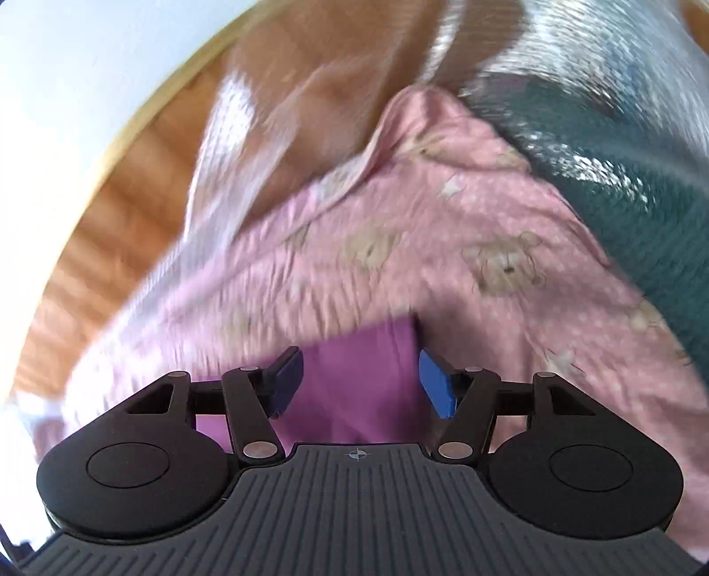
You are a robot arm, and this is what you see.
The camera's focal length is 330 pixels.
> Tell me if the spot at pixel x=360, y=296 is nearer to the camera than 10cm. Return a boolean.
False
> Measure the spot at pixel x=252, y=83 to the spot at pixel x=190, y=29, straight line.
0.084m.
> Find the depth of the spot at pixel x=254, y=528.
0.039m.
